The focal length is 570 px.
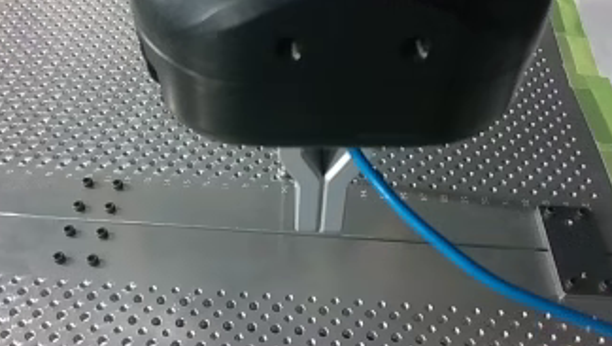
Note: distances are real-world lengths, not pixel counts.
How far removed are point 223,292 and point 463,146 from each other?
1.012 feet

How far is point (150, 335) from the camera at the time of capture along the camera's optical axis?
0.463m

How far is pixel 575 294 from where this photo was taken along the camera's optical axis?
51.1 centimetres

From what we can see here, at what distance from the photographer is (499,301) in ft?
1.657

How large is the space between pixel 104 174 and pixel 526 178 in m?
0.433

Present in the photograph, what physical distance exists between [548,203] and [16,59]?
62.7cm

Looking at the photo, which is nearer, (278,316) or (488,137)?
(278,316)

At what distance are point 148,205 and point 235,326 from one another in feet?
0.516

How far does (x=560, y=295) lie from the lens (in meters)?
0.513

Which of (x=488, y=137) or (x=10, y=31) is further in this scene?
(x=10, y=31)

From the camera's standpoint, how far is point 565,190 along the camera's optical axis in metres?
0.599

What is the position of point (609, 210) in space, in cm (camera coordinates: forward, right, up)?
(58.2, 29.8, -3.8)

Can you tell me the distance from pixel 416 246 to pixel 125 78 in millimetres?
392

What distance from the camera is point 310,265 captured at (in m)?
0.519

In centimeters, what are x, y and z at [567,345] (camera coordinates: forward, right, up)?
(48.2, 21.5, -14.2)

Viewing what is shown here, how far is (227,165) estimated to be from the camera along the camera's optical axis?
0.596 m

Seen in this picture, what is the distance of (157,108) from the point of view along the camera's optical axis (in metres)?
0.648

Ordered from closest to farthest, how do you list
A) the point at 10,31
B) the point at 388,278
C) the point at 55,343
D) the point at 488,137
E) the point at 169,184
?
1. the point at 55,343
2. the point at 388,278
3. the point at 169,184
4. the point at 488,137
5. the point at 10,31

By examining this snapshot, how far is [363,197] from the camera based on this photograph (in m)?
0.577

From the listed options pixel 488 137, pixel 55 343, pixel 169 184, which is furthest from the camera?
pixel 488 137

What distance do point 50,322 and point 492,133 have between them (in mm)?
487

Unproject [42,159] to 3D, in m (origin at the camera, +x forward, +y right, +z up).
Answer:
(0.586, -0.274, 0.014)
